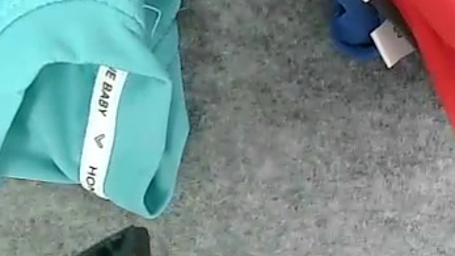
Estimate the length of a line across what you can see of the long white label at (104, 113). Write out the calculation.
True size ≈ 4.2 cm
Edge pixels: (90, 191), (113, 68)
Size in the image = √((113 - 90)² + (191 - 68)²) = 125 px
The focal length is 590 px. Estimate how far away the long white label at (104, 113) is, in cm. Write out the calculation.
Distance from the camera = focal length · true size / size in the image = 590 · 4.2 / 125 = 19.8 cm
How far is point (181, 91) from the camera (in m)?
0.212
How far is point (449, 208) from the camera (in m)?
0.246
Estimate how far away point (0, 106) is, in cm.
19.4
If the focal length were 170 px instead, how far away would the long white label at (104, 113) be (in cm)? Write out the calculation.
Distance from the camera = focal length · true size / size in the image = 170 · 4.2 / 125 = 5.7 cm
